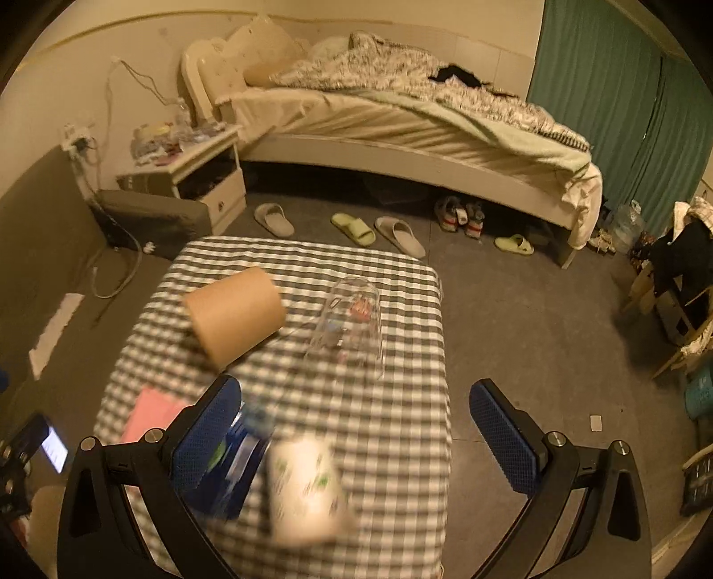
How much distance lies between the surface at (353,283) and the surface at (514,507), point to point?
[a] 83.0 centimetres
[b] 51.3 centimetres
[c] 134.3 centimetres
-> a
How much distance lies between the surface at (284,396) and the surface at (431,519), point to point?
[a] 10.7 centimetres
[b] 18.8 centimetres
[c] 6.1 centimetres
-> b
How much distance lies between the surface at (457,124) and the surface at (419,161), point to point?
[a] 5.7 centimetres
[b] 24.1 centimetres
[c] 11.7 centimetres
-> b
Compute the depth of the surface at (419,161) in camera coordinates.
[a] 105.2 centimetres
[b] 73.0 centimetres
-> a
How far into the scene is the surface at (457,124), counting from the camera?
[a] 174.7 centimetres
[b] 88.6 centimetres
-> b
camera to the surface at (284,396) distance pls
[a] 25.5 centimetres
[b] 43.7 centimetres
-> a
